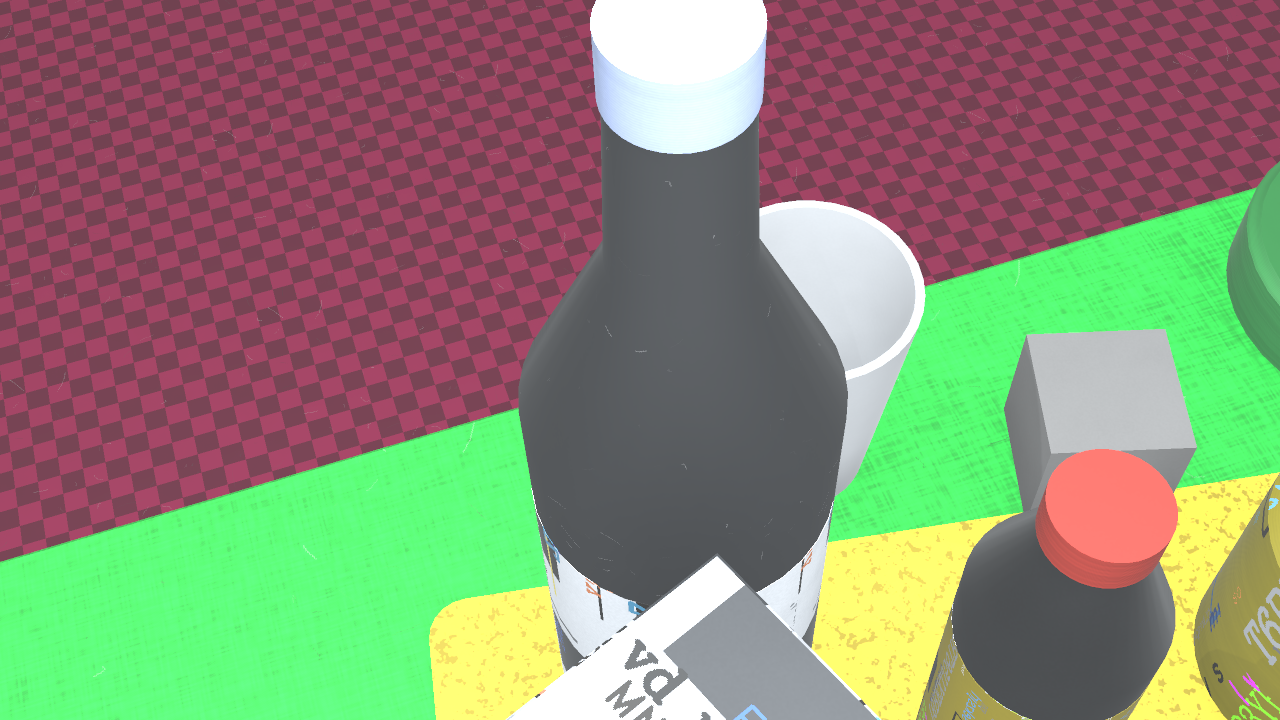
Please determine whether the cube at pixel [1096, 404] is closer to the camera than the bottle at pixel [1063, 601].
Nope.
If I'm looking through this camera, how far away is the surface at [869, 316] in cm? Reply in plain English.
The depth of the surface at [869, 316] is 53.0 cm.
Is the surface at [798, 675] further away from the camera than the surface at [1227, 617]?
Nope.
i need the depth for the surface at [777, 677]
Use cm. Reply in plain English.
Measured from the camera, the surface at [777, 677] is 28.6 cm away.
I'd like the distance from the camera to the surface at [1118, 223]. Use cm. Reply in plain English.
In this image, the depth of the surface at [1118, 223] is roughly 171.1 cm.
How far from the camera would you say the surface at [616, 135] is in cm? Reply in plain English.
The camera's distance to the surface at [616, 135] comes out to 27.5 cm.
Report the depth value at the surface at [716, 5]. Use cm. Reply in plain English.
The photo places the surface at [716, 5] at a depth of 26.6 cm.
